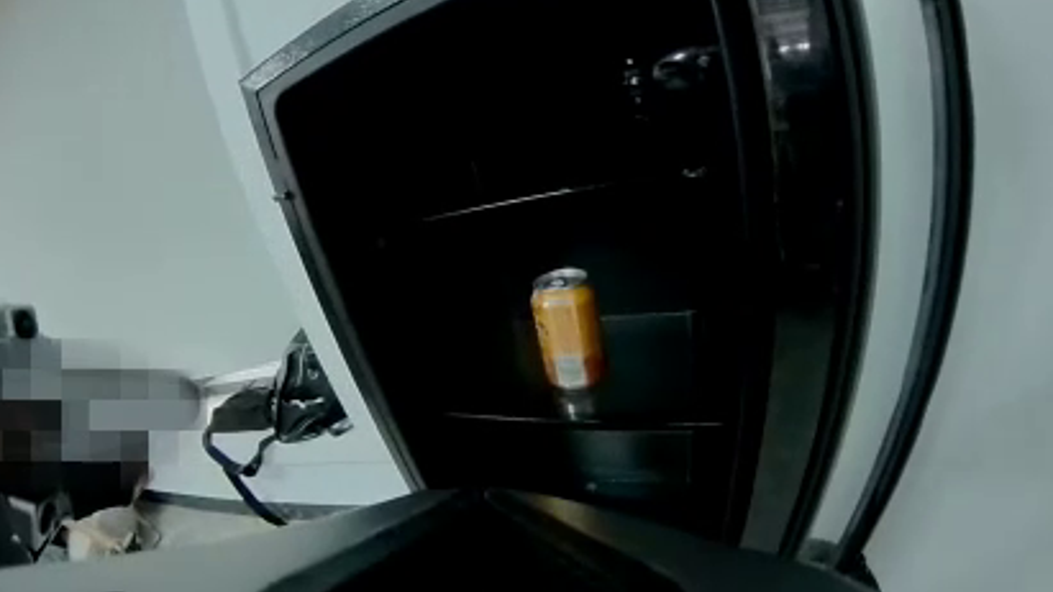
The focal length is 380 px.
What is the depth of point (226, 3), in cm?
56.1
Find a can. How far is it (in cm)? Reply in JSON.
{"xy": [562, 298], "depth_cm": 36.8}
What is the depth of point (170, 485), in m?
1.375
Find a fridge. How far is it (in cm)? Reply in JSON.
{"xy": [687, 83], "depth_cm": 20.5}
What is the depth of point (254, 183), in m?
0.704
